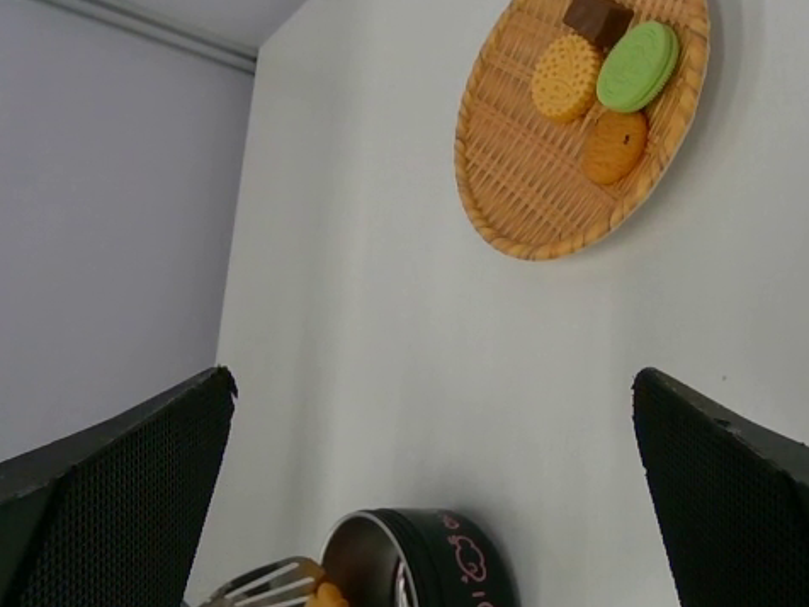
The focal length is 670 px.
To set a cup down as far from the green round as possible, which side of the image should it go on, left or right?
Left.
If I crop the image to keep only what lies left of the gripper, will the yellow biscuit still be in the crop?
No.
Suppose a hand presses on the camera-view right side of the yellow biscuit and shoves it sideways; will the yellow biscuit go toward the gripper or away from the gripper?
Toward the gripper.
